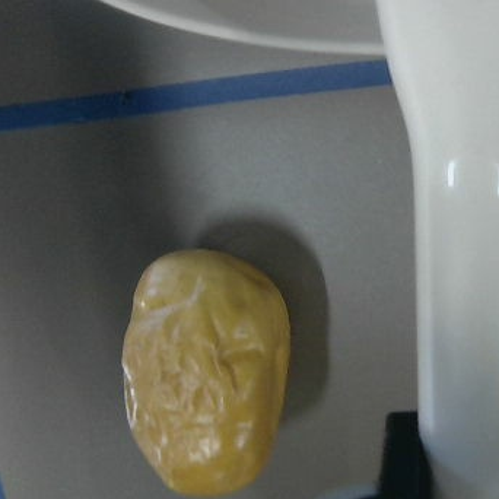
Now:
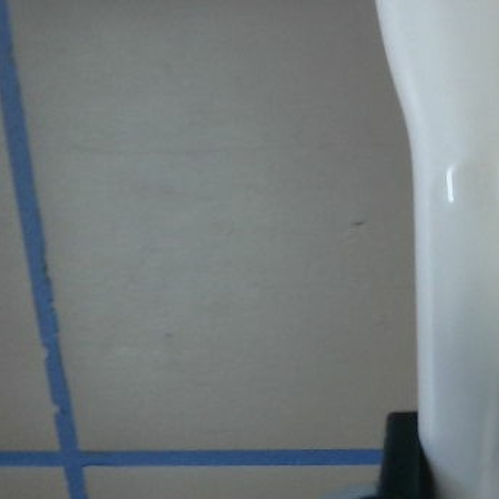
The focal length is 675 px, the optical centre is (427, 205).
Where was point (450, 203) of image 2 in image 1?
moved
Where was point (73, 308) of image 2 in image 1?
out of view
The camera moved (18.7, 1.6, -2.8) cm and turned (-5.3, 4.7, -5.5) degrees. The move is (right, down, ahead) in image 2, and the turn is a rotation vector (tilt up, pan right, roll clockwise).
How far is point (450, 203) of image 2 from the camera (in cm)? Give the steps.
Match in image 1: it moved, so can't triangulate
Estimated depth: about 14.0 cm
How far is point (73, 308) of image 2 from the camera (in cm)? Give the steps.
Match in image 1: out of view, so can't triangulate
Estimated depth: about 33.1 cm
